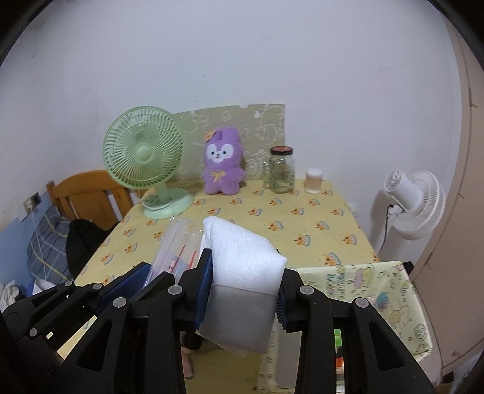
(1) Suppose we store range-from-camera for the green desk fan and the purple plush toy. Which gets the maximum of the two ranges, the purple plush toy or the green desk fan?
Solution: the purple plush toy
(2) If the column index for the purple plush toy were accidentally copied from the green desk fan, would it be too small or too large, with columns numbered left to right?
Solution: too small
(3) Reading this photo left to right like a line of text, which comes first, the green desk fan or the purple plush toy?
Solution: the green desk fan
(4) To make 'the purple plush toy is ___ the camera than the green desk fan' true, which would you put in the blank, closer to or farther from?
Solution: farther from
